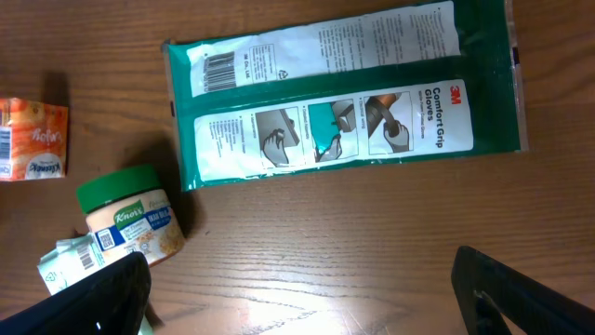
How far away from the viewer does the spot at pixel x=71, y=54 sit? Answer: 12.4 inches.
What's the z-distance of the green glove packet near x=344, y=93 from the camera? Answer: 10.2 inches.
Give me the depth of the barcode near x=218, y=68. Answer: 10.9 inches.
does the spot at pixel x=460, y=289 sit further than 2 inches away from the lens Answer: Yes.
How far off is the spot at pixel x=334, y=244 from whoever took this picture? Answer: 11.1 inches.
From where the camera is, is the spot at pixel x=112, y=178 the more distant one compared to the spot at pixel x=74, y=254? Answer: No.
